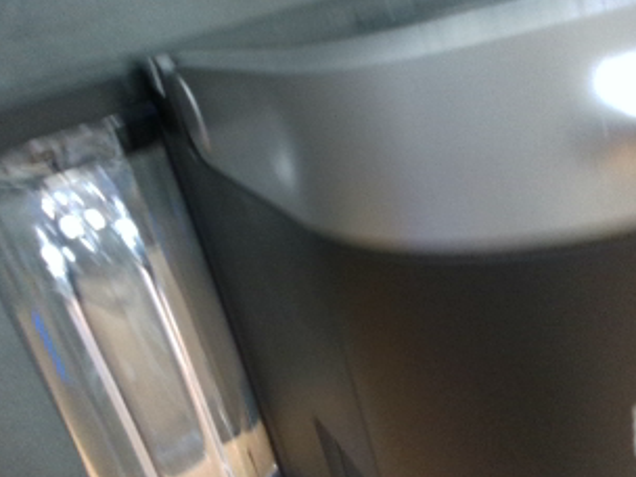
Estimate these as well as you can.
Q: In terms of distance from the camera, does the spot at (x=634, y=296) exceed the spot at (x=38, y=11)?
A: No
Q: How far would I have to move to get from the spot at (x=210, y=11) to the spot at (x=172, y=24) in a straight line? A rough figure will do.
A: Around 0.03 meters, point to point.
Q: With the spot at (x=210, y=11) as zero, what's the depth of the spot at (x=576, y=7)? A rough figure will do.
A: I'd say -0.34 meters.
